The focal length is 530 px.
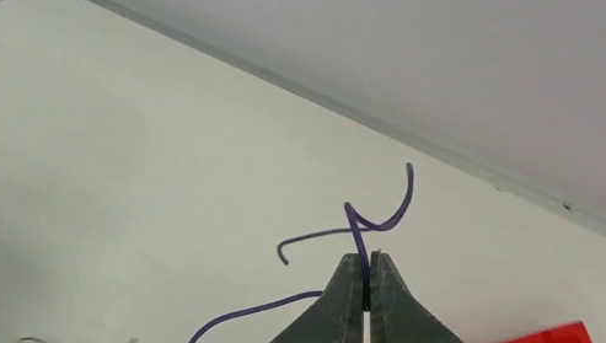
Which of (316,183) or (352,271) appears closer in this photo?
(352,271)

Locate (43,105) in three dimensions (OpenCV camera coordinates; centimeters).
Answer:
(-30.1, -7.7, 67.0)

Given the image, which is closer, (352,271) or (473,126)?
(352,271)

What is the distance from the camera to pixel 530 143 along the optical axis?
522 mm

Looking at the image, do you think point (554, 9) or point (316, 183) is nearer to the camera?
point (554, 9)

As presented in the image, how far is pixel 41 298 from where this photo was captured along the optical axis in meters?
0.534

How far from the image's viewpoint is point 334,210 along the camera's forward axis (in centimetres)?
56.7

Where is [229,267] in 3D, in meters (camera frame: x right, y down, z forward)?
(-0.072, 0.096, 0.538)

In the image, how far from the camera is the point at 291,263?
53.6cm

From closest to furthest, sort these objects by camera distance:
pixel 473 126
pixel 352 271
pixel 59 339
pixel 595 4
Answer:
1. pixel 352 271
2. pixel 595 4
3. pixel 59 339
4. pixel 473 126

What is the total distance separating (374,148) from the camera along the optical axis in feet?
1.998

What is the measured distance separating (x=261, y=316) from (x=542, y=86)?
0.338 metres

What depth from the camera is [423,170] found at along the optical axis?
588 mm

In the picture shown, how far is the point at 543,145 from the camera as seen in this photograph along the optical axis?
0.514m

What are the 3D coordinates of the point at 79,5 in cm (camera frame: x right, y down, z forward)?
(-29.5, -22.1, 76.4)

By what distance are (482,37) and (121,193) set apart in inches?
15.83

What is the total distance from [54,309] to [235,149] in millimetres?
240

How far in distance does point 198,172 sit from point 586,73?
0.404 meters

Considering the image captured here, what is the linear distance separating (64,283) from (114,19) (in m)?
0.372

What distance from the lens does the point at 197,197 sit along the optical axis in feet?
1.923

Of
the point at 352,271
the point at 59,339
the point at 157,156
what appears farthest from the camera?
the point at 157,156

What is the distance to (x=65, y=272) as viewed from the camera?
547mm

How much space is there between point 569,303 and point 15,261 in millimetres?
552
